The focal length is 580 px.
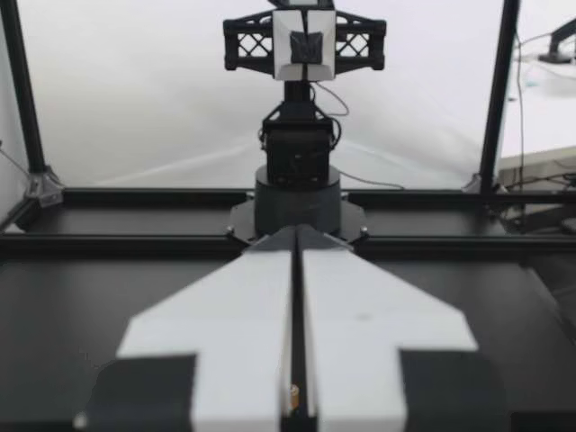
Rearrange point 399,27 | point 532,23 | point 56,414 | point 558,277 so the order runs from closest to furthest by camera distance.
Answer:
1. point 56,414
2. point 558,277
3. point 399,27
4. point 532,23

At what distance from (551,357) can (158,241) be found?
1.714 ft

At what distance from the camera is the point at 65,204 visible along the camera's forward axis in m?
0.962

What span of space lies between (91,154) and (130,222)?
176 mm

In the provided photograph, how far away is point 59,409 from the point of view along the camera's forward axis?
0.539 meters

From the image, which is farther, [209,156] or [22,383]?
[209,156]

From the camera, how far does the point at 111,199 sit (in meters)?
0.969

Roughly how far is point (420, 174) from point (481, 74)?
0.643 feet

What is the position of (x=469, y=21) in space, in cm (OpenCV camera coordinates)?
(26.1, -30.6, 91.5)

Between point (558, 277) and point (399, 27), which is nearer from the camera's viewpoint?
point (558, 277)

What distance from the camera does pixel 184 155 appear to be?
1001mm

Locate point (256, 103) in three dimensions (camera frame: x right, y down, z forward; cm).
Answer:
(-8.4, -18.5, 96.7)

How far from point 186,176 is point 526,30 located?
2.415 ft

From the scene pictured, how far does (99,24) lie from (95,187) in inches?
10.70

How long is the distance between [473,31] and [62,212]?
0.726 m

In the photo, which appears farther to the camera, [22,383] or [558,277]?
[558,277]

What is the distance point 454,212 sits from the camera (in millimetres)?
930

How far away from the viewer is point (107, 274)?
0.761 metres

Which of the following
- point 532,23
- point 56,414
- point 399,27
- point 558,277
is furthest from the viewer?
point 532,23

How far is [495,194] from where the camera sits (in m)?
0.967

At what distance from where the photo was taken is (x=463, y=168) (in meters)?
1.020

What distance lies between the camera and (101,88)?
94.4 centimetres

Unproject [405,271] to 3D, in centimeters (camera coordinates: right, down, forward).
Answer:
(13.3, 7.8, 76.6)
